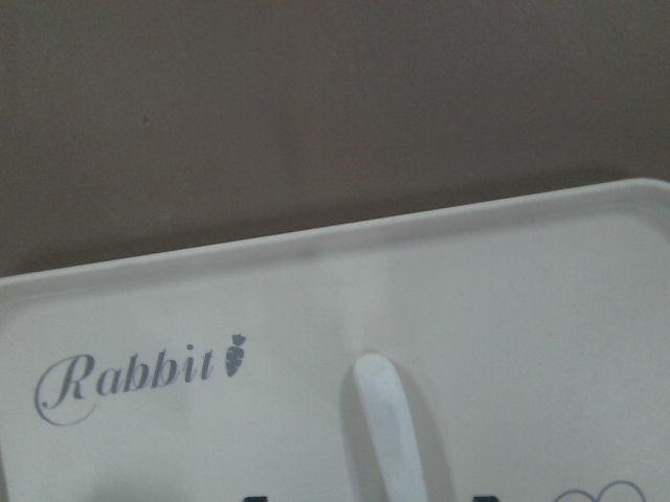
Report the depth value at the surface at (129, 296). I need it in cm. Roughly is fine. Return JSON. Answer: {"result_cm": 19}
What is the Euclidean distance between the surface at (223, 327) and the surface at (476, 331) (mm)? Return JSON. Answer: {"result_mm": 102}
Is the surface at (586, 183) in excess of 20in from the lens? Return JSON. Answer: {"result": false}
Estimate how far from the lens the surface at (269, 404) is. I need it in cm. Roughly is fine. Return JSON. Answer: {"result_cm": 20}
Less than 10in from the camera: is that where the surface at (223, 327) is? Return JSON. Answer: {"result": true}
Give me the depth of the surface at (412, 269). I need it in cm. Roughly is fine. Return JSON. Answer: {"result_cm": 20}
